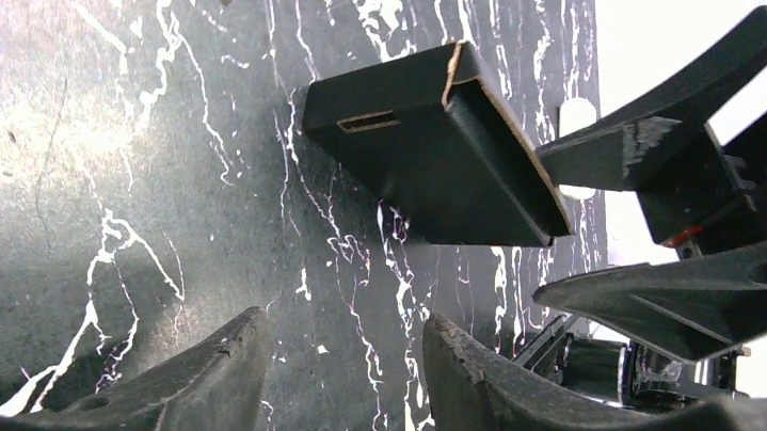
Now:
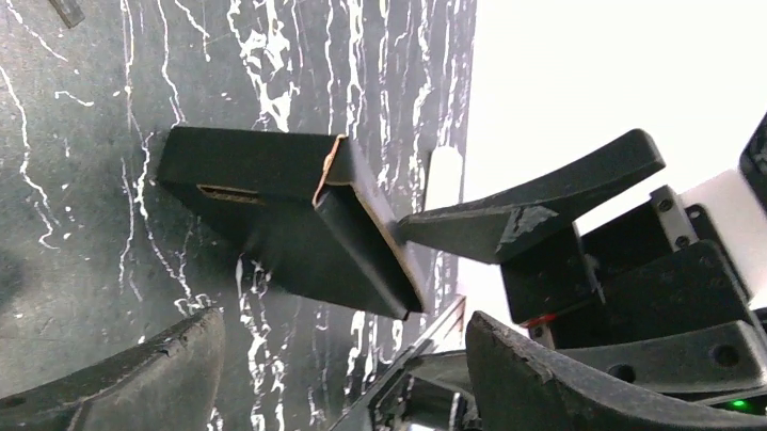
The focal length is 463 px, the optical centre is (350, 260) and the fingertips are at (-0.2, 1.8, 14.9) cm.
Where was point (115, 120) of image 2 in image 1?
[266, 78]
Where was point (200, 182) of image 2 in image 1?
[339, 119]
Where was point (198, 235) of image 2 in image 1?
[341, 180]
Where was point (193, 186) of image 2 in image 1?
[334, 125]
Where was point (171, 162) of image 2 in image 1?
[312, 111]
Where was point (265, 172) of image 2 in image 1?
[396, 92]
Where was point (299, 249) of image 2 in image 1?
[433, 179]
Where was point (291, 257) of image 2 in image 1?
[427, 197]
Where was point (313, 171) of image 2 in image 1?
[439, 77]
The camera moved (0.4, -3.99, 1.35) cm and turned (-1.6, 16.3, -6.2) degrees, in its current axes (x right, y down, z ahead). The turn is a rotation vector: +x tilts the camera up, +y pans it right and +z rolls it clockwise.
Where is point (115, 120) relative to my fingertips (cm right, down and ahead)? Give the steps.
In image 1: (266, 78)
Lens distortion: small
With the camera's turn undone = (266, 78) rotated by (1.6, -16.3, 6.2) degrees = (141, 28)
Parallax in y = 28 − 120 = -92 px
Pixels from centre = 28 − 260 = -232 px
Depth = (focal length × move down − pixels from centre × move ahead) ÷ parallax = (463 × (-3.99) − (-232) × 1.35) ÷ (-92) = (-1847.37 − (-313.2)) ÷ (-92) = -1534.17 ÷ (-92) = 16.7 cm
Right of the camera = (x − centre x) × depth ÷ focal length = (115 − 350) × 16.7 ÷ 463 = -8.5 cm
Down from the camera = (y − centre y) × depth ÷ focal length = (120 − 260) × 16.7 ÷ 463 = -5.0 cm
From the fingertips = (right, down, depth) − fingertips = (-8.5, -5.0, 16.7) − (-0.2, 1.8, 14.9) = (-8.3, -6.8, 1.8) cm
Is that point where the fingertips would close? no
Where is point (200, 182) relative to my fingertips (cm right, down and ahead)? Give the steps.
In image 1: (339, 119)
Lens distortion: small
With the camera's turn undone = (339, 119) rotated by (1.6, -16.3, 6.2) degrees = (219, 90)
Parallax in y = 90 − 182 = -92 px
Pixels from centre = 90 − 260 = -170 px
Depth = (focal length × move down − pixels from centre × move ahead) ÷ parallax = (463 × (-3.99) − (-170) × 1.35) ÷ (-92) = (-1847.37 − (-229.5)) ÷ (-92) = -1617.87 ÷ (-92) = 17.6 cm
Right of the camera = (x − centre x) × depth ÷ focal length = (200 − 350) × 17.6 ÷ 463 = -5.7 cm
Down from the camera = (y − centre y) × depth ÷ focal length = (182 − 260) × 17.6 ÷ 463 = -3.0 cm
From the fingertips = (right, down, depth) − fingertips = (-5.7, -3.0, 17.6) − (-0.2, 1.8, 14.9) = (-5.5, -4.8, 2.7) cm
Is that point where the fingertips would close? no
